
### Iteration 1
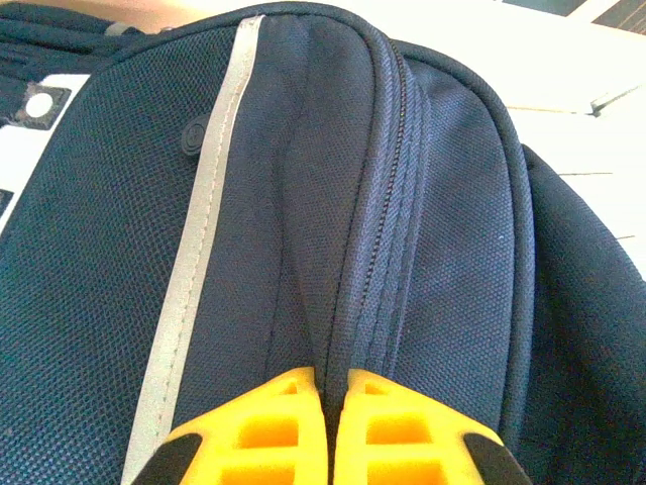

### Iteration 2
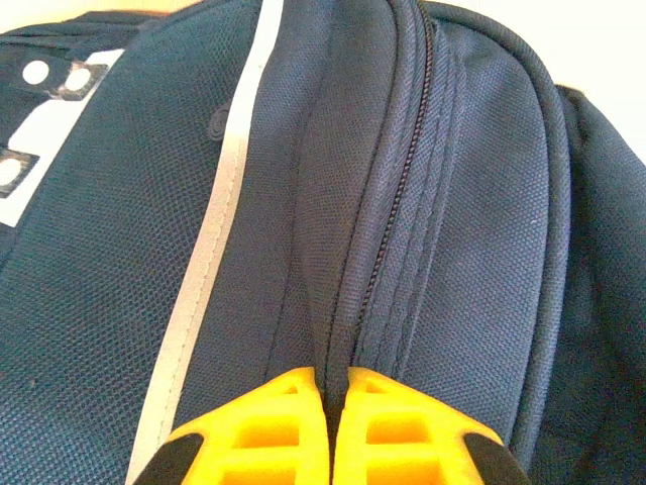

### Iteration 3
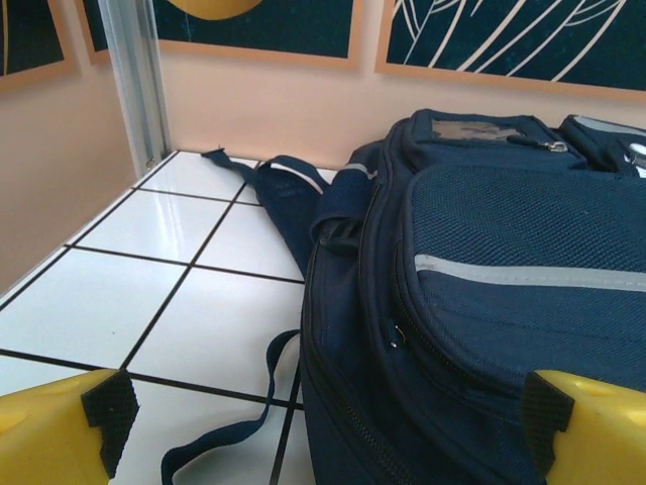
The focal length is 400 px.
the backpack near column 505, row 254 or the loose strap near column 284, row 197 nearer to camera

the backpack

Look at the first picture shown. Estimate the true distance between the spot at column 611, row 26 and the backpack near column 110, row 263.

~0.603 m

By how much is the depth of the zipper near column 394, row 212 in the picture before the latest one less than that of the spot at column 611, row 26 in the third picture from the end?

0.382 m

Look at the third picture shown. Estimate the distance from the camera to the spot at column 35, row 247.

~0.314 m

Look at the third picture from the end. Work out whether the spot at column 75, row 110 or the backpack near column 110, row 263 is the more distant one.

the spot at column 75, row 110

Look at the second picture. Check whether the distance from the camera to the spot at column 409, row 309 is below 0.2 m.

yep

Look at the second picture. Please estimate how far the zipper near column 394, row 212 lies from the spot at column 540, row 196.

~0.047 m

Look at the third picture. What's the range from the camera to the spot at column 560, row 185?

~0.219 m

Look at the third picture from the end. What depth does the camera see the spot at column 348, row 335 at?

~0.084 m

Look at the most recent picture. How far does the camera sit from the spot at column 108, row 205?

~0.368 m

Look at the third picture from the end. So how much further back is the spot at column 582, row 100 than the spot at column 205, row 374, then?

~0.521 m

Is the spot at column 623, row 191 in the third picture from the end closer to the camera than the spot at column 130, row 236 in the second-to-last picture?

nope

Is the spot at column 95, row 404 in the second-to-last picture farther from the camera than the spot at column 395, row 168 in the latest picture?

nope

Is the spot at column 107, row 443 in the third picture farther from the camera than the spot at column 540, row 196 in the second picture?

nope

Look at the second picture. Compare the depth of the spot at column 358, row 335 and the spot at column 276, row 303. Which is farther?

the spot at column 276, row 303

